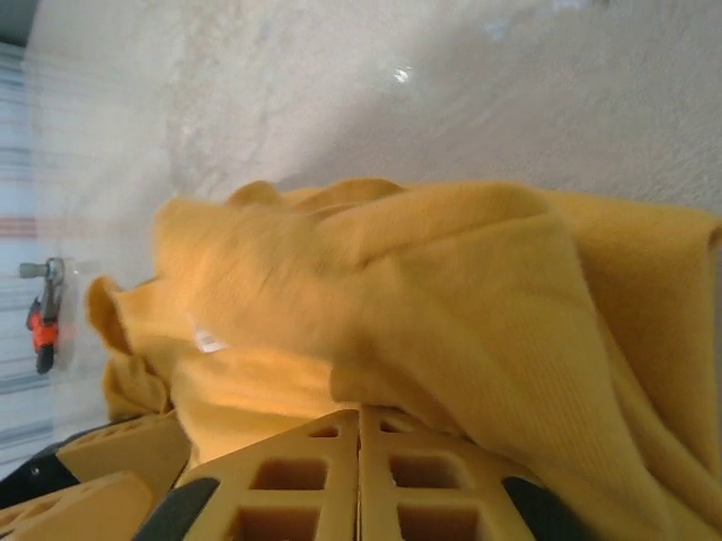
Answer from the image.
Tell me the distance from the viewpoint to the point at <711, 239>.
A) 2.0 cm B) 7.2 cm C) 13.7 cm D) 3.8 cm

B

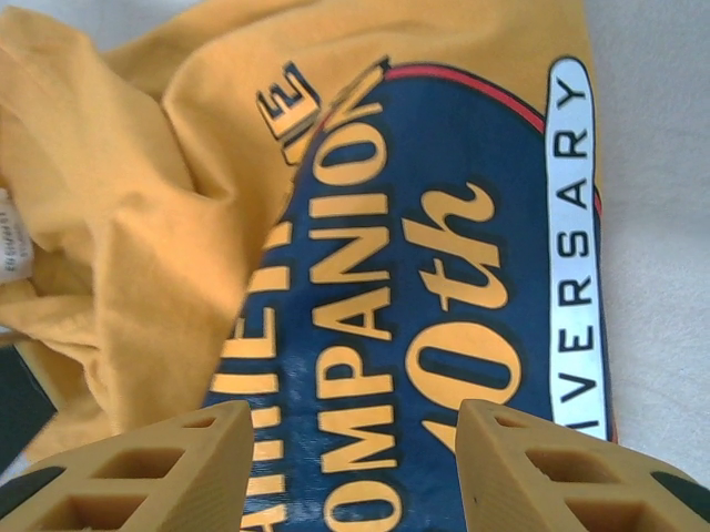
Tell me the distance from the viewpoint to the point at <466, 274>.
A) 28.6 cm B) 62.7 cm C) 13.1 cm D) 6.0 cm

C

